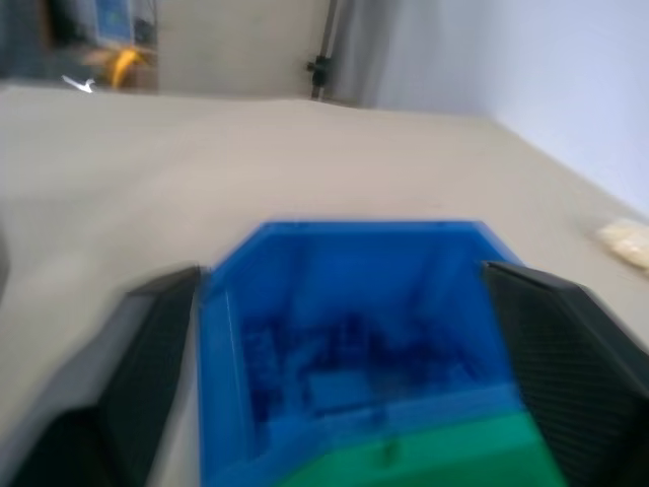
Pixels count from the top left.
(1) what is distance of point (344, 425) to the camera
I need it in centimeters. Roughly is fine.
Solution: 12 cm
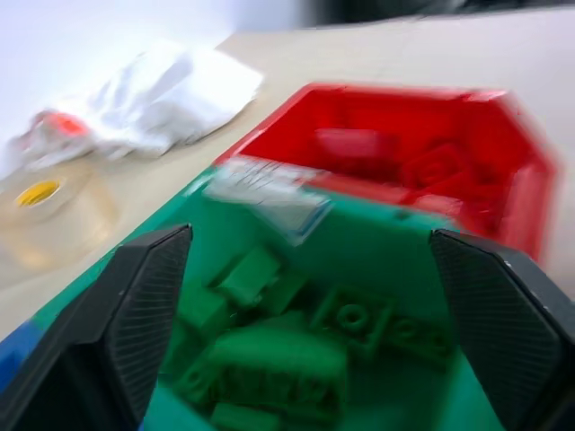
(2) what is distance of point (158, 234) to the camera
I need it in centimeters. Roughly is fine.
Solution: 9 cm
